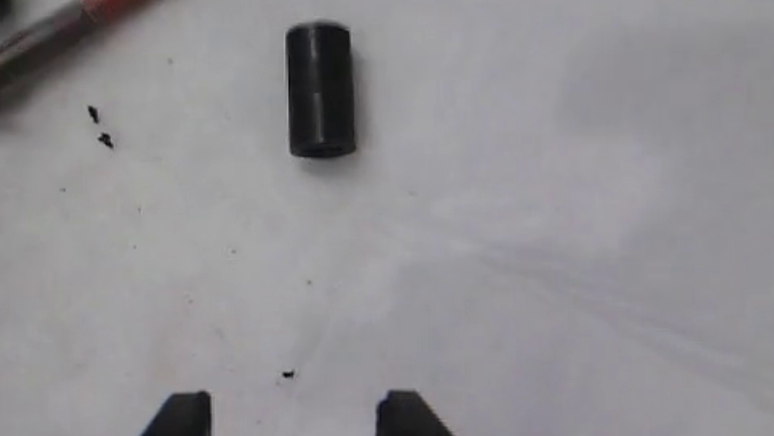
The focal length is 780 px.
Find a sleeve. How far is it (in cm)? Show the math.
Position in the image: (321, 88)
Edge pixels: (287, 91), (352, 88)
Span in the image = sqrt((352 - 287)**2 + (91 - 88)**2) = 65 px
True span ~ 1.8 cm
Depth = focal length * true span / span in the image = 780 * 1.8 / 65 = 21.6 cm
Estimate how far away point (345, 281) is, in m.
0.213
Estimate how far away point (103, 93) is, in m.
0.224
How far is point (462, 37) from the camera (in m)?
0.223
